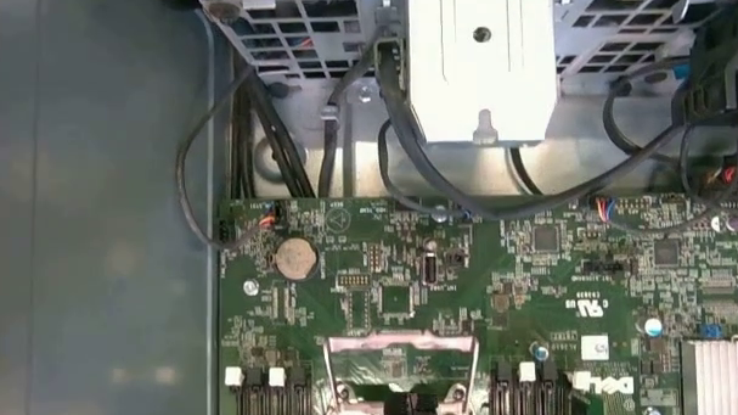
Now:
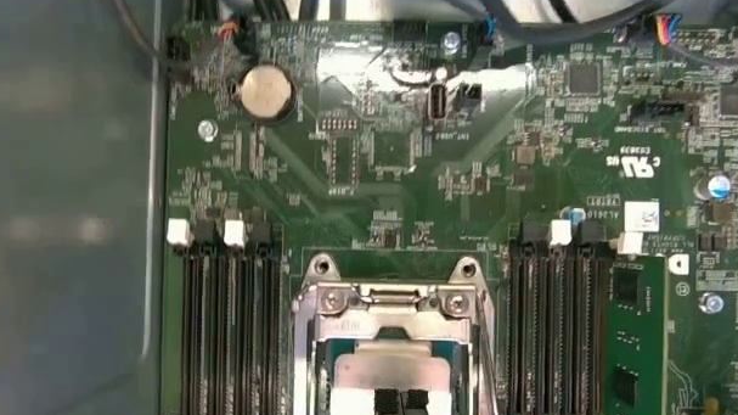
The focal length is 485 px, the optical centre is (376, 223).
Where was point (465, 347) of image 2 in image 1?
out of view
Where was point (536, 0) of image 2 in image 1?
[508, 168]
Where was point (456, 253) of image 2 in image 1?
[448, 381]
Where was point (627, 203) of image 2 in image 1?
[583, 337]
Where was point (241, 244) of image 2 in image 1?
[282, 385]
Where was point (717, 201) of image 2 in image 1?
[652, 338]
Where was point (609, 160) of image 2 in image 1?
[568, 303]
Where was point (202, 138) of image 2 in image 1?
[246, 293]
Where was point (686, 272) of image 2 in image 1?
[631, 391]
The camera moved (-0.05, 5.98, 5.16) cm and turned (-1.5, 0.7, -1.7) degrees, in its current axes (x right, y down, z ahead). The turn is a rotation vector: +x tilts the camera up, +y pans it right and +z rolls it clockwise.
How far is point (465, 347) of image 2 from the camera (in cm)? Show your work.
Match in image 1: out of view, so can't triangulate
Depth by eye ≈ 17.9 cm
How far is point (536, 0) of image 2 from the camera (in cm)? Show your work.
Match in image 1: (508, 168)
Lens distortion: small
With the camera's turn undone = (508, 168) rotated by (1.5, -0.7, 1.7) degrees = (504, 159)
Parallax in y = 159 - 0 = 159 px
Pixels from centre = 159 - 223 = -64 px
Depth = (focal length · move down - pixels from centre · move ahead) / parallax = (485 · 5.98 - (-64) · 5.16) / 159 = (2900.3 - (-330.24)) / 159 = 3230.54 / 159 = 20.3 cm
